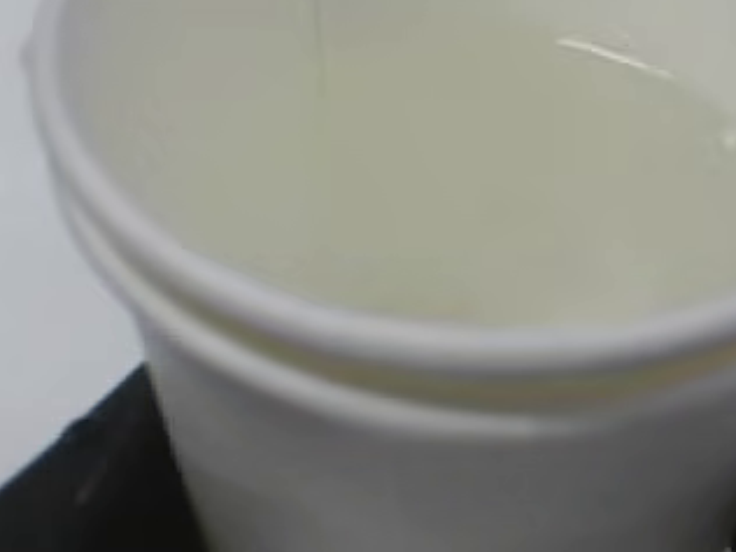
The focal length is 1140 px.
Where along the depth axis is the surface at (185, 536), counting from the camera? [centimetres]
Its depth is about 11.2 centimetres.
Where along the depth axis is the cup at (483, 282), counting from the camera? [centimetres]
Its depth is about 14.3 centimetres.
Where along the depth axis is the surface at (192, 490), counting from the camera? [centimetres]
Its depth is about 10.9 centimetres.
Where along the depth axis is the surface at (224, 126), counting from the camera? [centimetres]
Its depth is about 11.9 centimetres.
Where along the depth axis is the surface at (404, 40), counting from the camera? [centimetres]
Its depth is about 12.7 centimetres.
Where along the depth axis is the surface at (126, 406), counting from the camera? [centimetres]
Its depth is about 10.5 centimetres.
